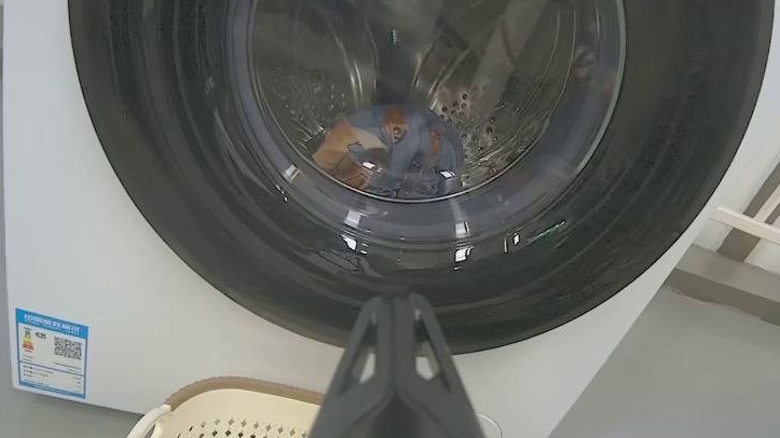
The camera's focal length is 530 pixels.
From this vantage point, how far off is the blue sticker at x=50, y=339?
49.5 centimeters
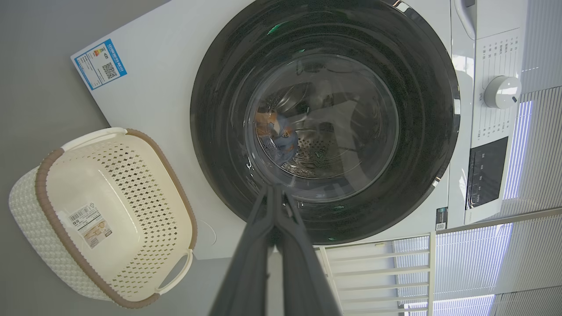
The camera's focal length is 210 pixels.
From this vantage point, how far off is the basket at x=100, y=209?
41.8 centimeters
